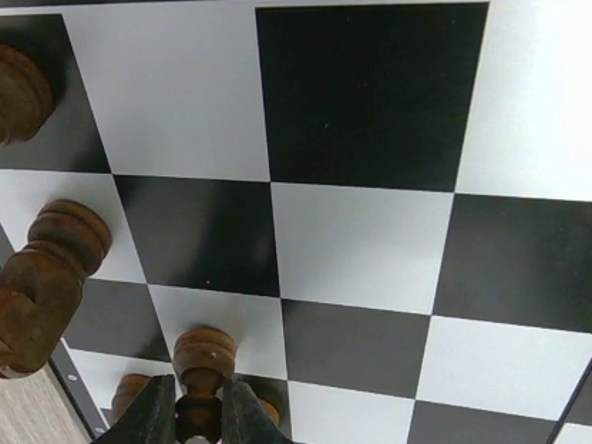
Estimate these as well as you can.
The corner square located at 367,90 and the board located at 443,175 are 20 mm apart.
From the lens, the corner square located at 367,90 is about 94 mm away.
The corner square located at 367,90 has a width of 31 mm.
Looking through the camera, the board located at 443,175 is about 101 mm away.
